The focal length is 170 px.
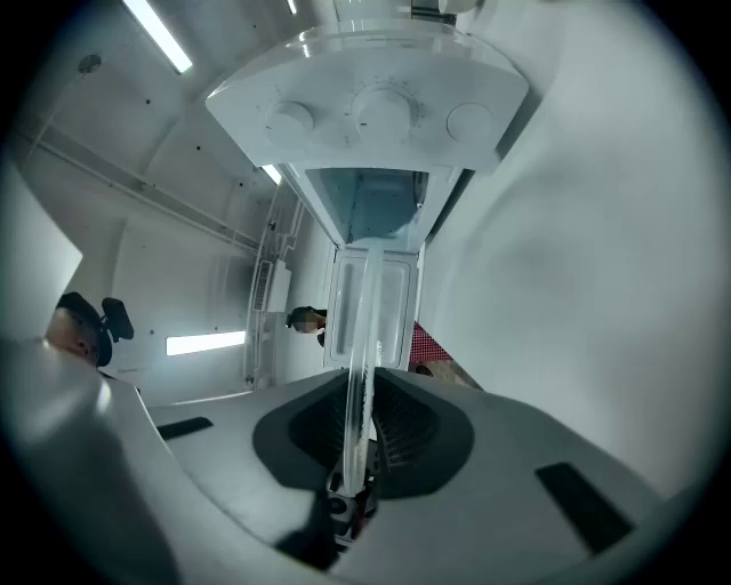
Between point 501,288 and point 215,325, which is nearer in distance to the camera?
point 501,288

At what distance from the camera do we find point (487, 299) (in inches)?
6.11

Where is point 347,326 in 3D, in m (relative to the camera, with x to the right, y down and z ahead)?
(-0.055, 0.099, 0.462)

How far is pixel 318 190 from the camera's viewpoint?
248mm

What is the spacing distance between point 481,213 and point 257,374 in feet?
12.065

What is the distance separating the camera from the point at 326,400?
0.074 m

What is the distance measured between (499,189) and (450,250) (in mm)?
140

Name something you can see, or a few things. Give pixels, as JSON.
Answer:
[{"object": "plate", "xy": [363, 333]}, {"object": "microwave", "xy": [371, 115]}]

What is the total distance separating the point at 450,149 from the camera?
11.1 cm

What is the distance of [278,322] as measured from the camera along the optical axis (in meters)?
3.188

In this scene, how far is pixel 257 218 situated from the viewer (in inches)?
106.27

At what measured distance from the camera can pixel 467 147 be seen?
4.13 inches

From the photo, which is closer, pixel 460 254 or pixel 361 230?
pixel 460 254

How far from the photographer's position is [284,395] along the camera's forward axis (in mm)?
68

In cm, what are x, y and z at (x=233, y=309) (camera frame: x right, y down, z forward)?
(-219.4, 31.7, 240.3)

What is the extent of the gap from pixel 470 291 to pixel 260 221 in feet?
11.734

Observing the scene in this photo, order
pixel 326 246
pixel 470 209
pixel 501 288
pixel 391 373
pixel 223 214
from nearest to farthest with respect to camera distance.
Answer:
pixel 391 373 → pixel 501 288 → pixel 470 209 → pixel 223 214 → pixel 326 246

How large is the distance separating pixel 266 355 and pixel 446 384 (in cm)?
374.9
